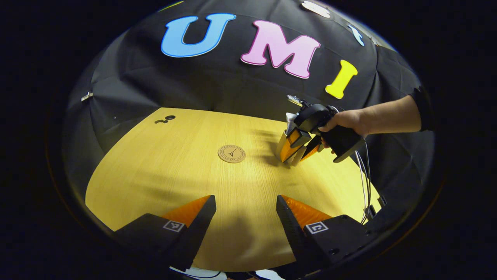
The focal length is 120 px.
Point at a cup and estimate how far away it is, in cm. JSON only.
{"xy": [282, 143], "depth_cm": 38.9}
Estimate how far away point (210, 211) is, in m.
0.127
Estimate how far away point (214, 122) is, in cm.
53.1
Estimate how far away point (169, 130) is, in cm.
41.4
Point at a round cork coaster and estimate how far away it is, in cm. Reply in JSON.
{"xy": [231, 153], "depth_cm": 39.0}
